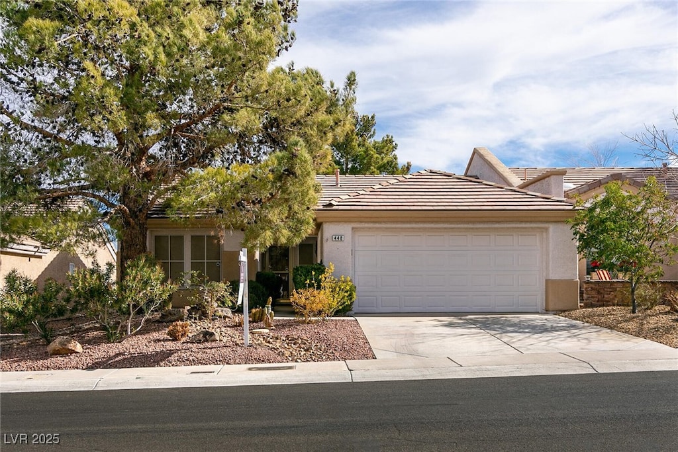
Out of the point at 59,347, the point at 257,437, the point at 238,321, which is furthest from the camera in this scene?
the point at 238,321

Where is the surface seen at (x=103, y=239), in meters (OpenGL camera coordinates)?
(-4.85, -0.29, -12.32)

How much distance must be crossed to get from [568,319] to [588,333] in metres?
2.11

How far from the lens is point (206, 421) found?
6.78 meters

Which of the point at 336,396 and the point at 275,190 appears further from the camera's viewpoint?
the point at 275,190

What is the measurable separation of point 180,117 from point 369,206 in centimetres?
547

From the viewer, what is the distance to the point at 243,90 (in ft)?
41.1

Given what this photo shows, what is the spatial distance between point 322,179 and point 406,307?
26.1ft

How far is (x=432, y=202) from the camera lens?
629 inches

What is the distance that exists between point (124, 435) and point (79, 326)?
783 cm

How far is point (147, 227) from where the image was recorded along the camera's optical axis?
55.7 ft

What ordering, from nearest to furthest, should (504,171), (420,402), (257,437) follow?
(257,437) < (420,402) < (504,171)

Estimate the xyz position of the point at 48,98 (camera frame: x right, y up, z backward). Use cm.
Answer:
(-546, 240, -1121)

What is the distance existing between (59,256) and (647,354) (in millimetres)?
18662

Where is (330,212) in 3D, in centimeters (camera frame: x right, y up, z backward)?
(-23, 34, -1543)

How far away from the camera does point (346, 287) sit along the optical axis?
14.5 m

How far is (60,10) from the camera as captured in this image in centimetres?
1108

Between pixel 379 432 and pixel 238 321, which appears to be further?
pixel 238 321

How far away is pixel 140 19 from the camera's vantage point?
37.1 feet

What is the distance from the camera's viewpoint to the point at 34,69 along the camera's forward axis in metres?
11.4

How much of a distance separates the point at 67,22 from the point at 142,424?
26.2ft

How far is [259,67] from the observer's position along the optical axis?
39.8 ft

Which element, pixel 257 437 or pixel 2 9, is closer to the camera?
pixel 257 437
